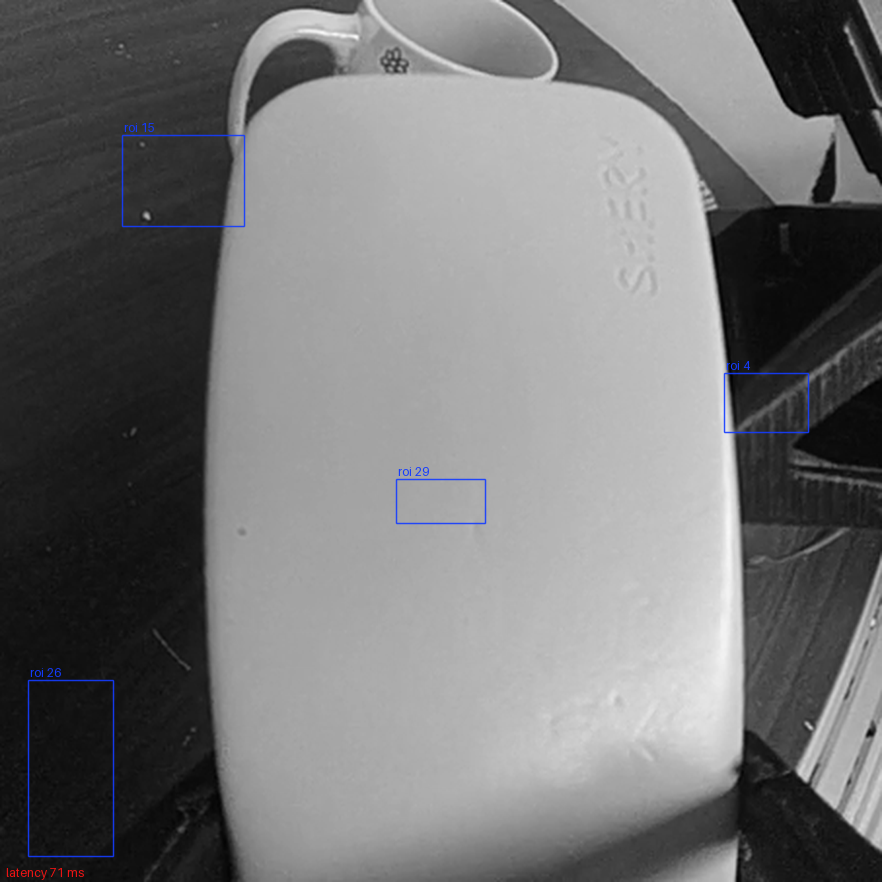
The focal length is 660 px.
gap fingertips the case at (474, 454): 5.3 cm
